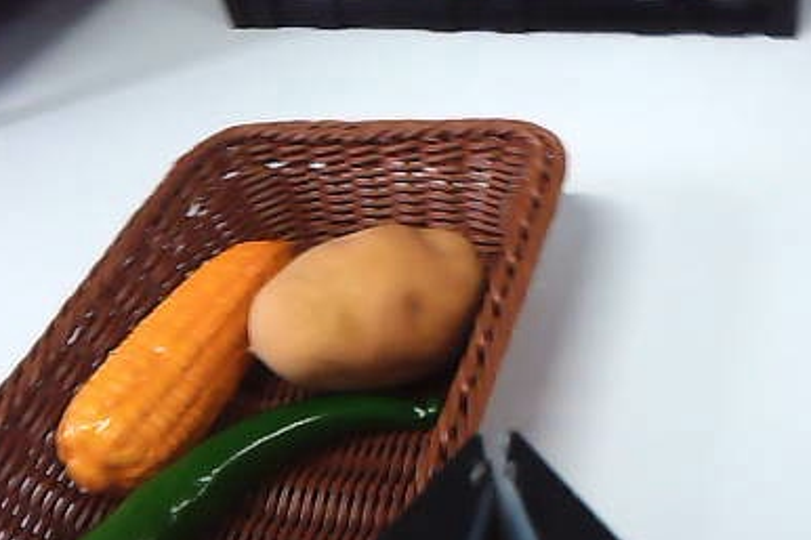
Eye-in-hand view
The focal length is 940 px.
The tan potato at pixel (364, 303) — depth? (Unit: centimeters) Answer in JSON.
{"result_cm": 34.9}

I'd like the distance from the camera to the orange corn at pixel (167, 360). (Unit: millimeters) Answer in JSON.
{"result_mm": 367}

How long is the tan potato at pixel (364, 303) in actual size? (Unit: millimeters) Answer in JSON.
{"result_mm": 89}

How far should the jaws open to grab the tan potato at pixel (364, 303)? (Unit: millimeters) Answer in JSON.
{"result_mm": 60}

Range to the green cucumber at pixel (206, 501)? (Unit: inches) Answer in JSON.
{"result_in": 13.5}

